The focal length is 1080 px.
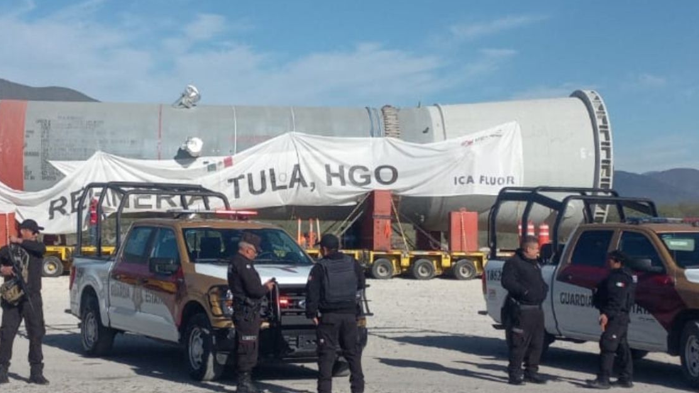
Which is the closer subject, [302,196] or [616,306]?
[616,306]

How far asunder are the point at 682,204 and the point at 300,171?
3101cm

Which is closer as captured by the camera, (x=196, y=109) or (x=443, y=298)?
(x=443, y=298)

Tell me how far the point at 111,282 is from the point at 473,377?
15.3 ft

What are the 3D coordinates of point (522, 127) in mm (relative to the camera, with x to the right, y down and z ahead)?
(4878, -1934, 30631)

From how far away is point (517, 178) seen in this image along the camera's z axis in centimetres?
3002

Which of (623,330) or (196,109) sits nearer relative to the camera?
(623,330)

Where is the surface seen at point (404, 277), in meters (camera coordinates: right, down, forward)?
(1.51, 2.23, 29.80)

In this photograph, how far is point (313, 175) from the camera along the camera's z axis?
29.0 meters

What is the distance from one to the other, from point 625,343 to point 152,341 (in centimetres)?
725

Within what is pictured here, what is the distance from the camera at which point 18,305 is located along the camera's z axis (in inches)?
448

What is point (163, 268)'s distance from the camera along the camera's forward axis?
40.5 feet

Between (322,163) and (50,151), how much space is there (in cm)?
733

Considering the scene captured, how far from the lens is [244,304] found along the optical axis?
1059 cm

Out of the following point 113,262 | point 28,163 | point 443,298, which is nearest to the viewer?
point 113,262

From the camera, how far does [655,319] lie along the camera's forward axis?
482 inches

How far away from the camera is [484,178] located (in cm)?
2982

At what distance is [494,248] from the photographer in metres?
16.0

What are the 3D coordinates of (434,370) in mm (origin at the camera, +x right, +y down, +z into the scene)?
(1034, 2112, 13201)

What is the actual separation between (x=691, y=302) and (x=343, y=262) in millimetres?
3974

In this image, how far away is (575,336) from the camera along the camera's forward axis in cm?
1341

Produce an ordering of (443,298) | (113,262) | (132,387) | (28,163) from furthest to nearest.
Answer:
1. (28,163)
2. (443,298)
3. (113,262)
4. (132,387)

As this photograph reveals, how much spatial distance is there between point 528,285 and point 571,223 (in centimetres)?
1953
